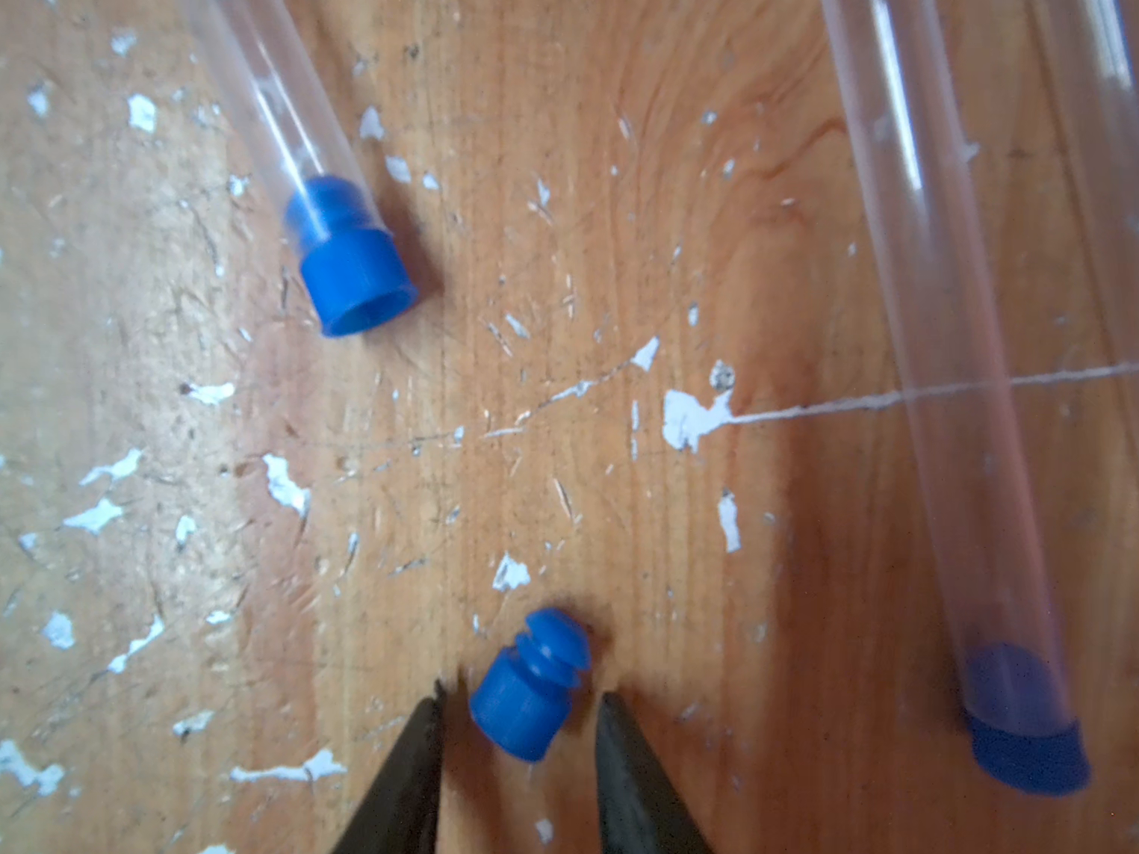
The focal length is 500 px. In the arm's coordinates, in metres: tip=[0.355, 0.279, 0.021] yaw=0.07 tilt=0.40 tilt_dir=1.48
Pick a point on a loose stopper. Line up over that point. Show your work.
Loose stopper: pixel (529, 691)
Where the gripper would land: (524, 723)
Gap right in the image ~ 0.000 m
Gap up in the image ~ 0.011 m
Image right, in the arm's axes = (cos(yaw), sin(yaw)) = (cos(0.07), sin(0.07)) = (0.998, 0.070)
Image up, in the arm's axes = (-sin(yaw), cos(yaw)) = (-0.070, 0.998)
Move = gap right * image right + gap up * image up = 0.000 * (0.998, 0.070) + 0.011 * (-0.070, 0.998) = (-0.001, 0.011) m
New position = tip + move = (0.355, 0.279) + (-0.001, 0.011) = (0.354, 0.290) m
Distance to move = sqrt((-0.001)**2 + 0.011**2) = 0.011 m
Already lined up (within 0.02 m)? 0.011 < 0.02, so yes
